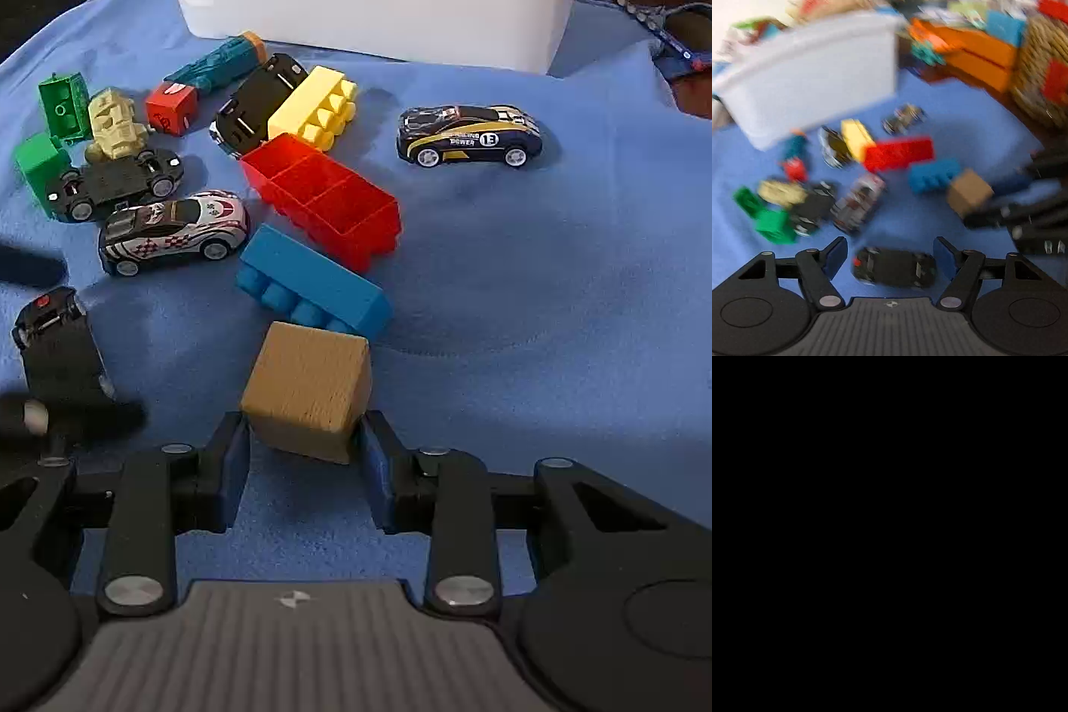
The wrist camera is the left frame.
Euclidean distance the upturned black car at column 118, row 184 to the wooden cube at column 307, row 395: 15.9 centimeters
